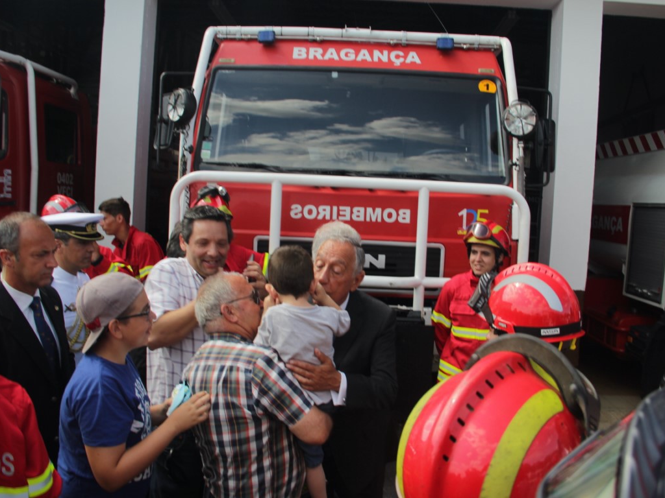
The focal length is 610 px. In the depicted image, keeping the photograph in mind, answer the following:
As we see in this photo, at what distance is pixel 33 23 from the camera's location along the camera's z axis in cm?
927

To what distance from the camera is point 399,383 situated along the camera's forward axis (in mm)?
2744

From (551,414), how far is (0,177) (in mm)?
5984

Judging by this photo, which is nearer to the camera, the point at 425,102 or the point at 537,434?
the point at 537,434

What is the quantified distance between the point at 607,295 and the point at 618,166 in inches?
59.6

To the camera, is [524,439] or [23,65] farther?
[23,65]

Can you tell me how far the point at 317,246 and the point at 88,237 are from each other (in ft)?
4.47

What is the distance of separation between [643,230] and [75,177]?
6.39m

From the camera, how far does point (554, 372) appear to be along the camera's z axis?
1222 mm

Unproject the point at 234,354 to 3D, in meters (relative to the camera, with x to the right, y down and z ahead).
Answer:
(-0.30, 0.32, 1.85)

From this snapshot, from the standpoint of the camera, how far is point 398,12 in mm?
7472

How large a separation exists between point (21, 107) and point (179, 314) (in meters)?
4.89

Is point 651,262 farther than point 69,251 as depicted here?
Yes

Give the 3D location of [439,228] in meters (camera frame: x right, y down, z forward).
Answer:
(0.67, -0.13, 3.74)

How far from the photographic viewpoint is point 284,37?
435 centimetres

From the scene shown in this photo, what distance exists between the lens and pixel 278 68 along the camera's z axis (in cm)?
423

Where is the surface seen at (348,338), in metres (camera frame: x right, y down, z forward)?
(0.06, 0.35, 2.34)

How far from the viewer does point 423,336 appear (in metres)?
2.70

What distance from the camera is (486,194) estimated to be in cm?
336

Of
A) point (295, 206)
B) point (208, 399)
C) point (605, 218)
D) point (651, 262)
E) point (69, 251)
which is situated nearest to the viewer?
point (208, 399)

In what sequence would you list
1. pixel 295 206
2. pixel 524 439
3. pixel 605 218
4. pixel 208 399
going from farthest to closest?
pixel 605 218 → pixel 295 206 → pixel 208 399 → pixel 524 439

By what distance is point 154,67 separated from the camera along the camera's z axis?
6228 millimetres

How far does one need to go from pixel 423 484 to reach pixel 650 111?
10703 millimetres
